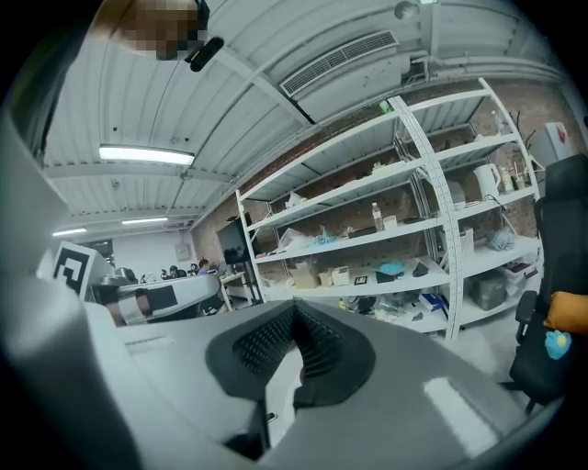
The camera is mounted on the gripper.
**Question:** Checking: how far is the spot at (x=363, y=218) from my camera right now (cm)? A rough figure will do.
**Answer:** 148 cm or so.

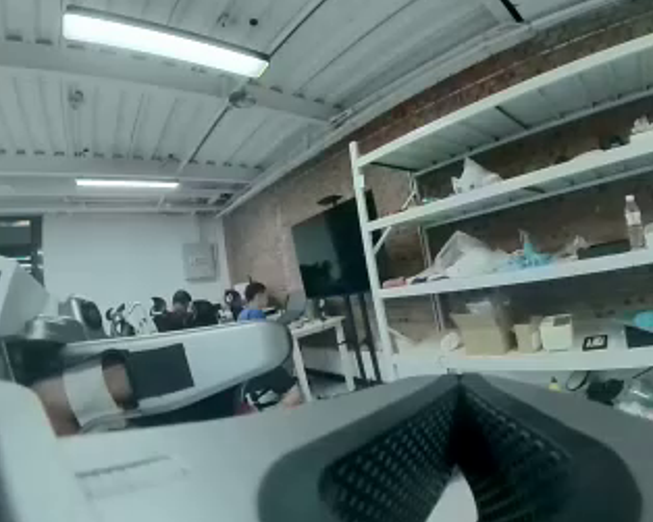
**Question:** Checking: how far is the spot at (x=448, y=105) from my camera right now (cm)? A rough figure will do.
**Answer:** 200 cm or so.

